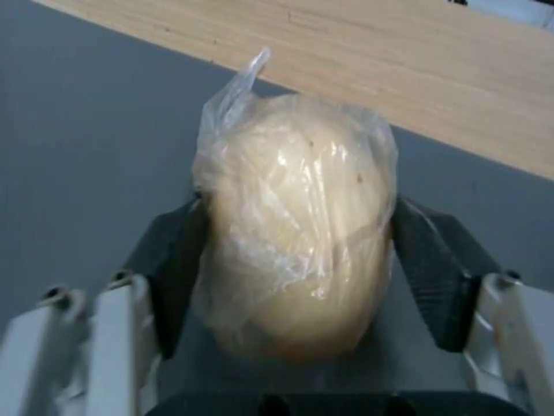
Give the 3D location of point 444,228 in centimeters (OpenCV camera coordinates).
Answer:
(5.6, 0.6, 9.4)

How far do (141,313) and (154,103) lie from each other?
13.4 cm

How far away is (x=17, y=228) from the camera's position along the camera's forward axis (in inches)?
4.95

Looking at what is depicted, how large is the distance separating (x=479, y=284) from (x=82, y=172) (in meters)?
0.176

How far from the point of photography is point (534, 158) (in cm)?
19.1

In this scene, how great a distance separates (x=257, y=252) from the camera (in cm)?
10.4

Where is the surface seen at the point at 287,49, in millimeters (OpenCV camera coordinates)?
(8, -97, 230)

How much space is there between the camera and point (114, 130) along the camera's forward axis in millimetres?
163

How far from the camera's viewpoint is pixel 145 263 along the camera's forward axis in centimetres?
8.3

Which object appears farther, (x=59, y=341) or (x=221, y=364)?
(x=221, y=364)

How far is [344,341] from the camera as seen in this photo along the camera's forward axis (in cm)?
10.2

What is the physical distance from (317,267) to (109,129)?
13.9 centimetres

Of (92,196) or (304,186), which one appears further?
(92,196)

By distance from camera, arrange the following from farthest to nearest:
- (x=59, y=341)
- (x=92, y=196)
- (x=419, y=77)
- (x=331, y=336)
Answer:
(x=419, y=77) → (x=92, y=196) → (x=331, y=336) → (x=59, y=341)

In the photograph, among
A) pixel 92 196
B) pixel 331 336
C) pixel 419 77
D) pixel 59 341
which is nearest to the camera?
pixel 59 341

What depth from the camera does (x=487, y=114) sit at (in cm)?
21.3

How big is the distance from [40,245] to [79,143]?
0.051 metres

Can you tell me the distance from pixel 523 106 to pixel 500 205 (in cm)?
10.8

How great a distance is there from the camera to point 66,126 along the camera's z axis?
0.161 m

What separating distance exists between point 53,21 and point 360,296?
0.266 meters

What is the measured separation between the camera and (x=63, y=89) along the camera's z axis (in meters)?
0.176

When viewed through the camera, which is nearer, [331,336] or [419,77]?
[331,336]

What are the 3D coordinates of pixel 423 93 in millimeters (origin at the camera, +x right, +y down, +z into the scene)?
(114, -66, 218)
